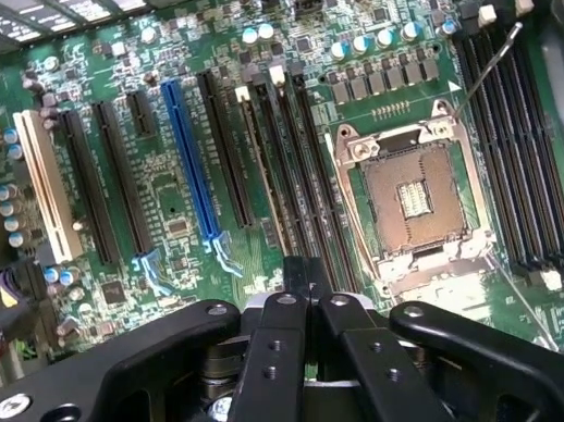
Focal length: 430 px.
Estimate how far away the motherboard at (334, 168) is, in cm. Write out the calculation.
Actual size ≈ 31.7 cm
Edge pixels: (12, 246), (555, 115)
Size in pixels = √((555 - 12)² + (246 - 115)²) = 559 px
Distance from the camera = focal length · actual size / size in pixels = 430 · 31.7 / 559 = 24.4 cm
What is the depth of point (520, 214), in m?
0.239
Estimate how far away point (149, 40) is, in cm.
24.2
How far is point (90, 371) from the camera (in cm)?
8.3
